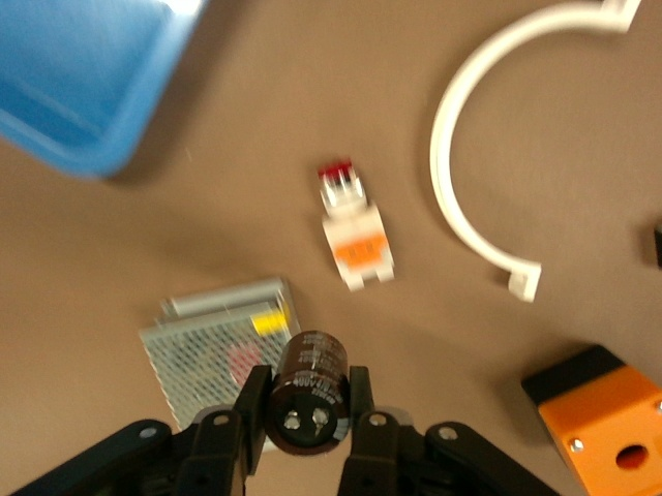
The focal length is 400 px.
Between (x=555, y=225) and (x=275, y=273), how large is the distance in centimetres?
20.4

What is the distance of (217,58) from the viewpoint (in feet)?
0.828

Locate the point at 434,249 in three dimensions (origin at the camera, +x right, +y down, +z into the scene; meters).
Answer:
(0.072, -0.002, 0.289)

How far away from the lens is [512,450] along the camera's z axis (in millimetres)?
340

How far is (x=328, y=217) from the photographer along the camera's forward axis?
261 mm

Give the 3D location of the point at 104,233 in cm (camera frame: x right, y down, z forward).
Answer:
(-16.4, -1.4, 28.5)

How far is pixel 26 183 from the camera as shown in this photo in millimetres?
275

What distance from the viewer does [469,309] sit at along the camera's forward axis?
302 mm

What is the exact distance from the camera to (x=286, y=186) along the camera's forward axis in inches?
10.86

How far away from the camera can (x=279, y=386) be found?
0.137m

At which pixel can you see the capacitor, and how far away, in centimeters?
(307,388), 13.5 centimeters

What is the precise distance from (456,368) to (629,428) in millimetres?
113

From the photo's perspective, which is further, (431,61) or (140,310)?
(140,310)

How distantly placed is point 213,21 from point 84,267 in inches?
7.65

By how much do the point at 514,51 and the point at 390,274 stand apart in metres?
0.162

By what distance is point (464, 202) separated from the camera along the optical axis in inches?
10.97

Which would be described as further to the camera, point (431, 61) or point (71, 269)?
point (71, 269)

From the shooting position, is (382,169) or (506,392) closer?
(382,169)

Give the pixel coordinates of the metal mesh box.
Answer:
[212,357]
